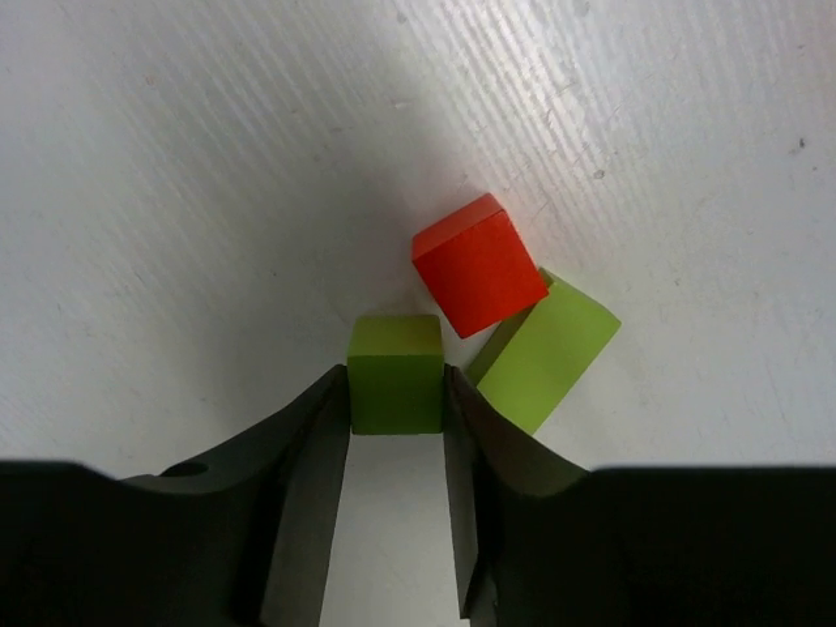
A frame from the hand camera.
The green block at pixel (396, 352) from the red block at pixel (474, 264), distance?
Approx. 0.031 m
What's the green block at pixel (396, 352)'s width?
Approx. 0.025 m
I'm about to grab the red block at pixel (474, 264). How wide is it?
Approx. 0.025 m
